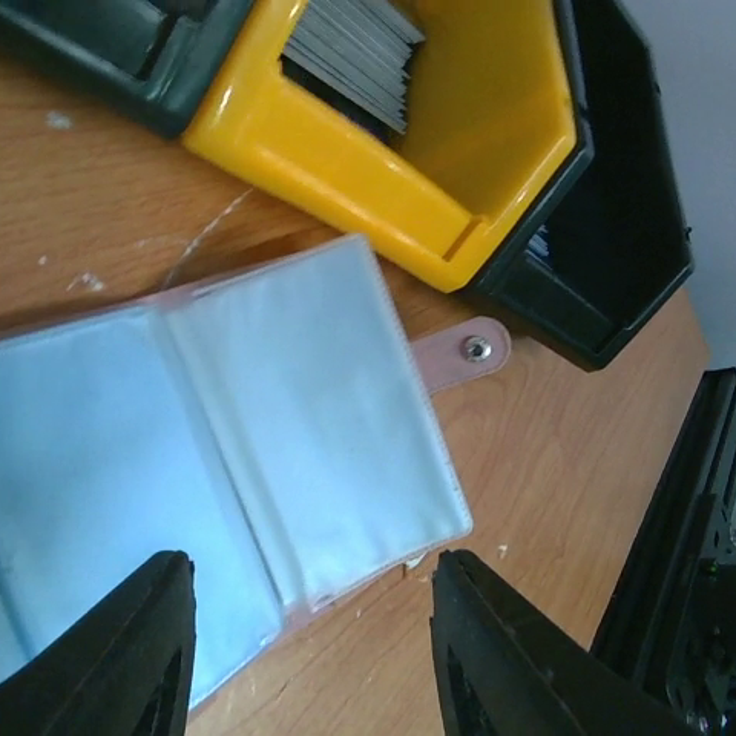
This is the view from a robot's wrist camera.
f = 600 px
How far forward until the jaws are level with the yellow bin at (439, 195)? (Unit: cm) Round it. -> 14 centimeters forward.
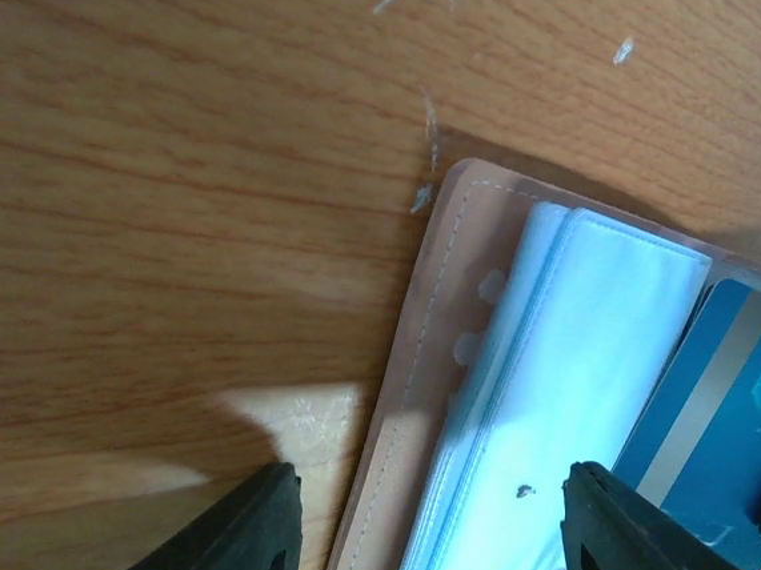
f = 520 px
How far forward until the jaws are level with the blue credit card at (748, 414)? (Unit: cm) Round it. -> 4 centimeters forward.
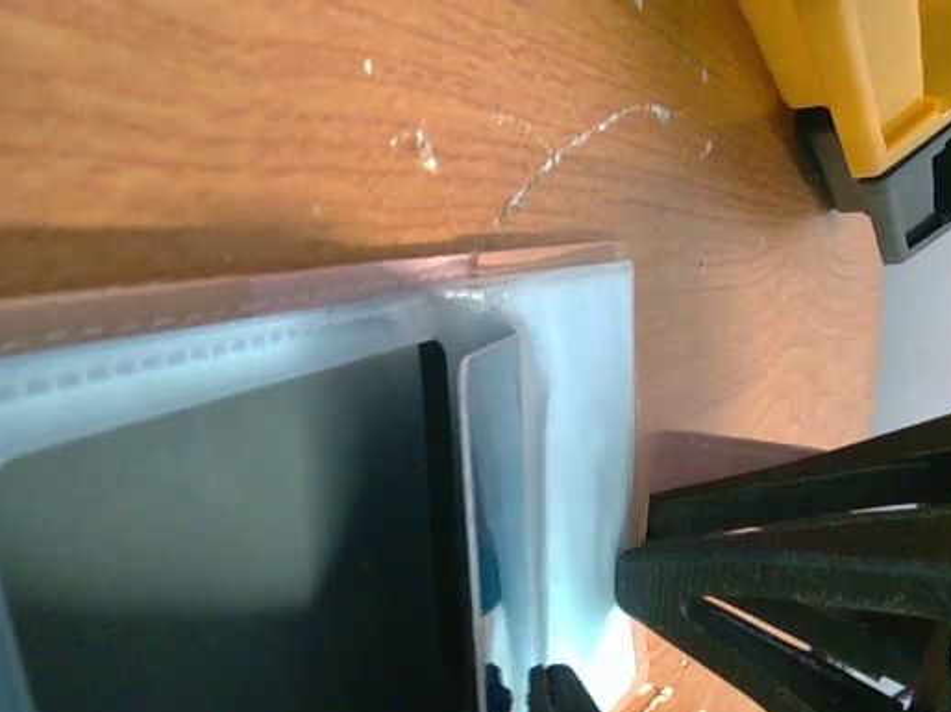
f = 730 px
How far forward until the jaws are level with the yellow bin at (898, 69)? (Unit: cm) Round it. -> 15 centimeters forward.
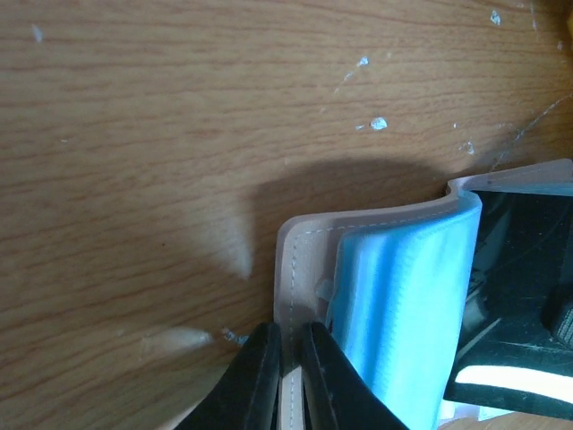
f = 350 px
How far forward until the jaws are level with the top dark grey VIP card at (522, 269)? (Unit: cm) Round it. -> 3 centimeters forward.
